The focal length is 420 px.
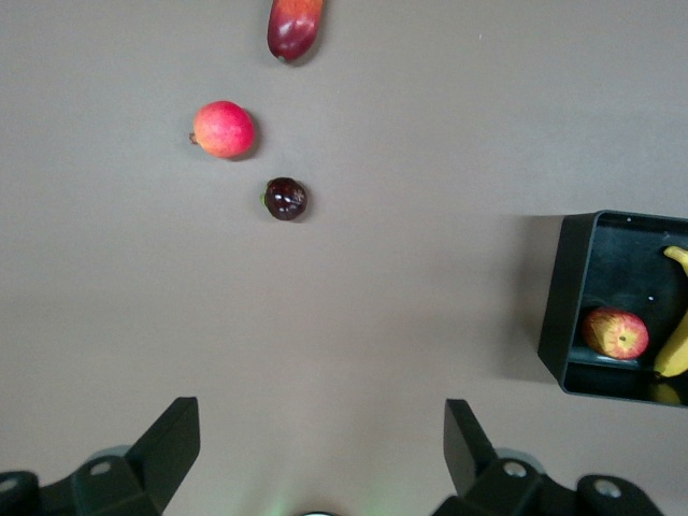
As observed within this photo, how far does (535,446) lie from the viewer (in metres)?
0.664

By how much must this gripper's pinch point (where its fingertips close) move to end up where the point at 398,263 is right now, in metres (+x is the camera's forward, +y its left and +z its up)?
(0.464, -0.087, 0.060)

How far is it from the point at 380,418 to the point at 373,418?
0.010 meters

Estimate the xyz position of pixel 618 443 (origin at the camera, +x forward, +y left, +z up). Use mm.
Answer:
(657, -432, -288)

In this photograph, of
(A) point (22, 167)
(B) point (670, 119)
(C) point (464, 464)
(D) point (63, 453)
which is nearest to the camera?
(C) point (464, 464)

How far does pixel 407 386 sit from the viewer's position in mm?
658

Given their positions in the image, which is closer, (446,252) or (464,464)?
(464,464)

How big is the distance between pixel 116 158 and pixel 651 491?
3.251 feet

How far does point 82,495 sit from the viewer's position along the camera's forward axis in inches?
3.71

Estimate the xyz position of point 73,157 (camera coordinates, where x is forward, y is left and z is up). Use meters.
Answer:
(0.626, 0.416, 0.160)

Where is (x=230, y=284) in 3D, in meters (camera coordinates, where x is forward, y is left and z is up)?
(0.646, 0.181, -0.034)

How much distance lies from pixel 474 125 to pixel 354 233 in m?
0.232

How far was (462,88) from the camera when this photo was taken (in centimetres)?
58.6

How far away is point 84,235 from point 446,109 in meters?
0.582

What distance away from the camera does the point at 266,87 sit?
0.599m

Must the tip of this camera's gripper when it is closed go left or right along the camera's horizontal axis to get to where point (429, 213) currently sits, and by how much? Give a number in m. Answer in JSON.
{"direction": "right", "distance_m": 0.131}

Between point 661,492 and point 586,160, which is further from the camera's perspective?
point 661,492

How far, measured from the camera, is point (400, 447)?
67.4 cm

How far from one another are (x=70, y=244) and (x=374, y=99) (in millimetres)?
518

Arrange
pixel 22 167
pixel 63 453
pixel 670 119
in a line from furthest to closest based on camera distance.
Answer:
pixel 63 453
pixel 22 167
pixel 670 119

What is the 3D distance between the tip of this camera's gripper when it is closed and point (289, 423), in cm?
55.6

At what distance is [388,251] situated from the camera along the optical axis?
62.6cm

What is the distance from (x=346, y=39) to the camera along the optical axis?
0.584 meters

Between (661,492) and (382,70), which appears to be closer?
(382,70)

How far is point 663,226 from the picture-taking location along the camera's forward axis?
1.847 ft

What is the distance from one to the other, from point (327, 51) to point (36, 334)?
641 mm

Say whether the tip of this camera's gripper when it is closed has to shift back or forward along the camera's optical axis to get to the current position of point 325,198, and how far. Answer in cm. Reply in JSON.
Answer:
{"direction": "forward", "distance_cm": 45.5}
